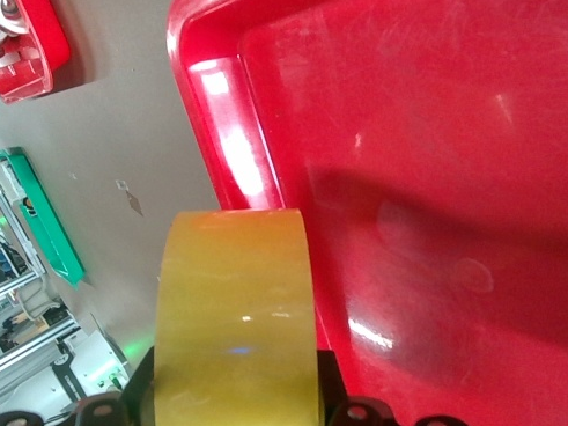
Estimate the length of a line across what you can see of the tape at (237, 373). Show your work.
Actual size ≈ 4.9 cm
Opposite edges: (155, 348), (315, 348)
Apparent size = 315 − 155 = 160 px
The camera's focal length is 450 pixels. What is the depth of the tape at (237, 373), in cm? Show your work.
Depth = focal length × actual size / apparent size = 450 × 4.9 / 160 = 13.8 cm
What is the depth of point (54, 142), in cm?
64.2
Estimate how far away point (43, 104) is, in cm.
59.5
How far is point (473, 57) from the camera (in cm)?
14.2
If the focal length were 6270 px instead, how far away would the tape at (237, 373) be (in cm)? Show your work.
Depth = focal length × actual size / apparent size = 6270 × 4.9 / 160 = 192.0 cm
